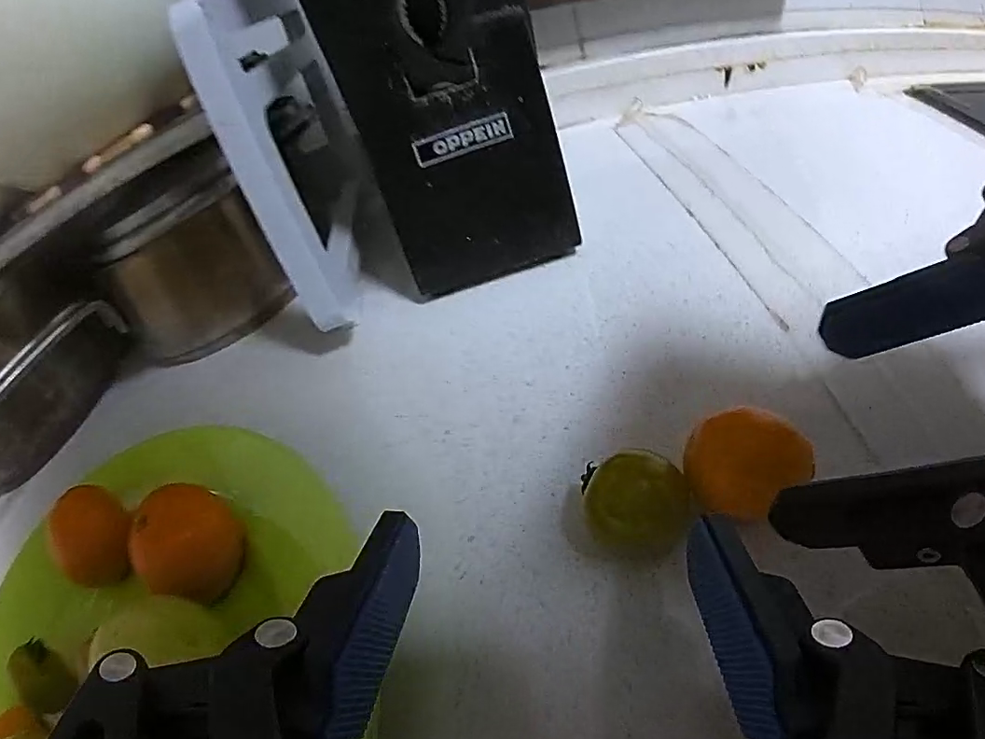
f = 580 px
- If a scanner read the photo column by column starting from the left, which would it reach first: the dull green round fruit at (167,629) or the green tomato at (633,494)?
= the dull green round fruit
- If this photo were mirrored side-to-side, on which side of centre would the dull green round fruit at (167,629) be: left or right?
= right
